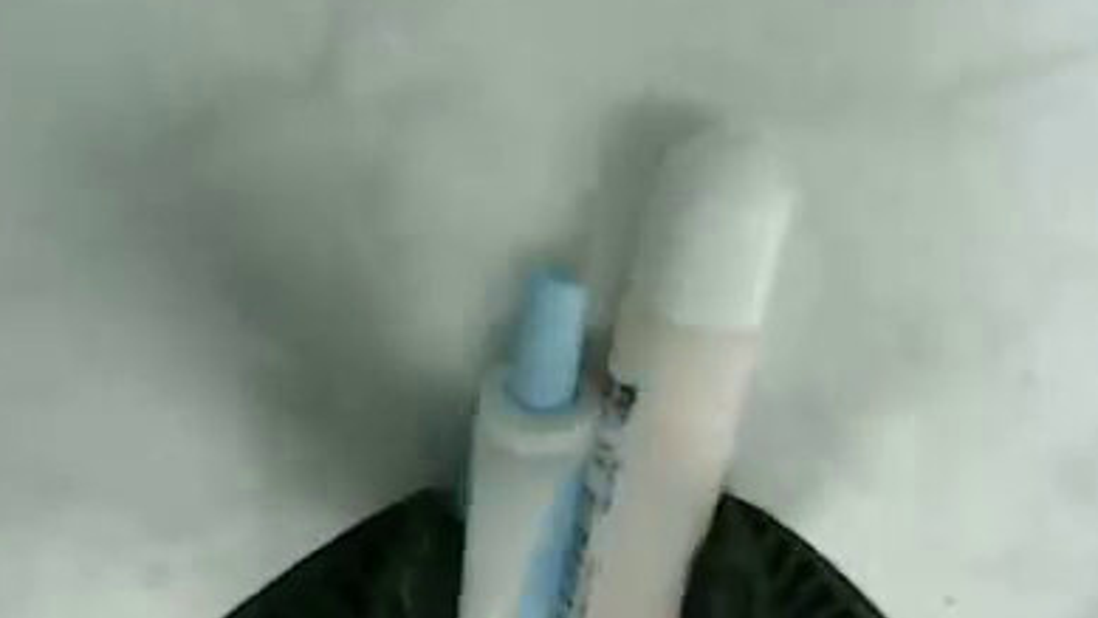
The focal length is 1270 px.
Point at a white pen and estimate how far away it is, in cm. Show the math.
Pixel: (718, 215)
Opposite edges: (567, 584), (679, 612)
Apparent span = √((679 − 567)² + (612 − 584)²) = 115 px
Real span ≈ 1.1 cm
Depth = focal length × real span / apparent span = 1270 × 1.1 / 115 = 12.1 cm
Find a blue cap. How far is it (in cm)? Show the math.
Pixel: (549, 334)
Opposite edges: (541, 411), (554, 270)
Apparent span = √((554 − 541)² + (411 − 270)²) = 142 px
Real span ≈ 1.4 cm
Depth = focal length × real span / apparent span = 1270 × 1.4 / 142 = 12.5 cm
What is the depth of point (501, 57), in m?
0.109
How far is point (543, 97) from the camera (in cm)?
11.1
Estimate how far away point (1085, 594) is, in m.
0.131
